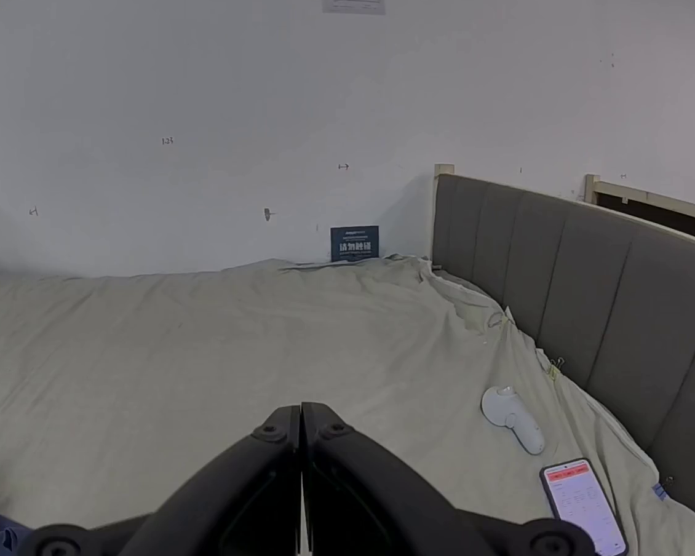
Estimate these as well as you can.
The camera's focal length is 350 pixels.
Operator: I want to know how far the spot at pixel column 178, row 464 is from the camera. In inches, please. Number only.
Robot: 15.7
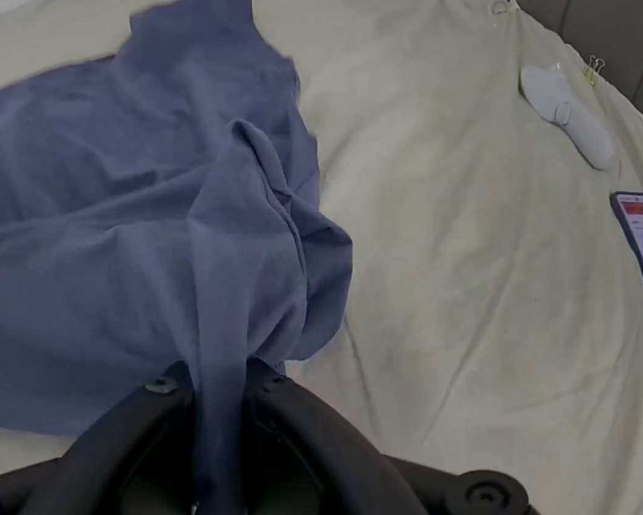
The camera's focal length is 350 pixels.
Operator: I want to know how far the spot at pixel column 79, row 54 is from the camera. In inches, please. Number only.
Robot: 11.6
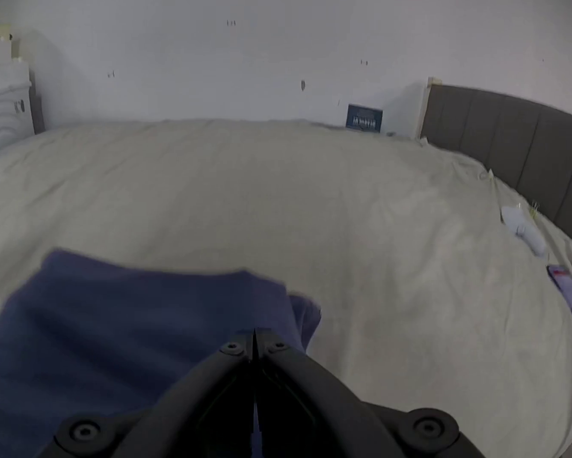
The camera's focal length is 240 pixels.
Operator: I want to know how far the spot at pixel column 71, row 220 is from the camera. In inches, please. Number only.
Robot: 9.6
